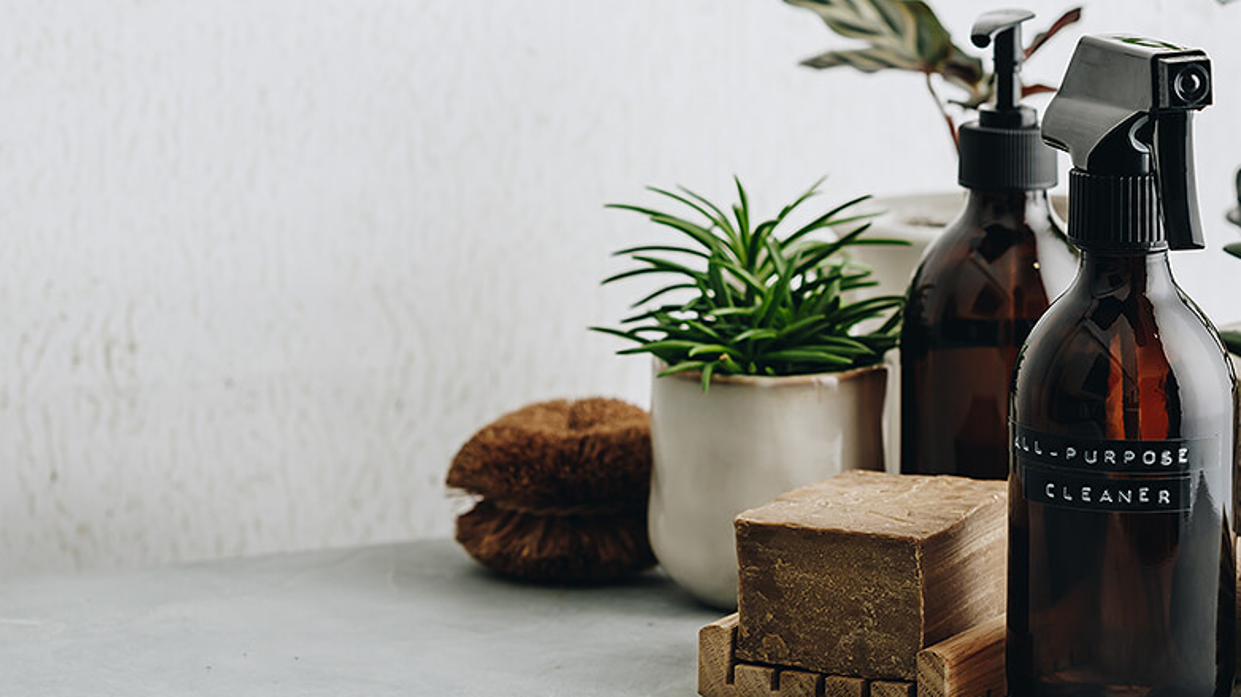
Q1. Identify whichever of point x=776, y=634 and point x=562, y=283 lies farther from the camera. Tell me briefly.
A1. Looks like point x=562, y=283.

Q2. Identify whichever of point x=1086, y=435 and the white ceramic planter @ x=748, y=459 lies farther from the camera. Tell me briefly.
A2. Looks like the white ceramic planter @ x=748, y=459.

Q3. From this vantage point, how far off is the slatted wooden soap tray? Tell me briefly.
A3. Around 894 mm.

Q4. distance camera point x=1091, y=600
Tell me briefly.
A4. 863 mm.

Q5. Can you measure the white ceramic planter @ x=748, y=459 to the slatted wooden soap tray @ x=865, y=602? Tell me briefly.
A5. About 124 mm.

